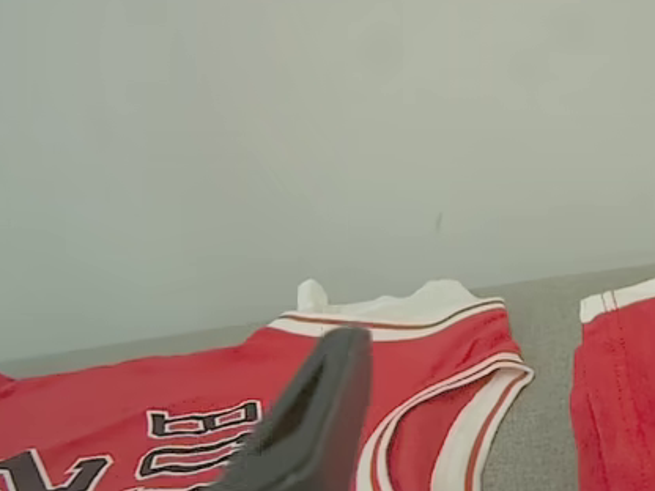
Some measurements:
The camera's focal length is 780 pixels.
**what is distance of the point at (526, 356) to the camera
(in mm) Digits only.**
408

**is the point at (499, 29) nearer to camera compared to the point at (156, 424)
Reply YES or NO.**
NO

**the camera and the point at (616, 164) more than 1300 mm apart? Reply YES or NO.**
NO

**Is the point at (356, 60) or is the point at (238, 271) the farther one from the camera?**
point at (238, 271)

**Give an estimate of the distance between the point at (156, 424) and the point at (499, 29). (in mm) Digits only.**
376

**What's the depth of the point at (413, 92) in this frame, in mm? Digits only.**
634

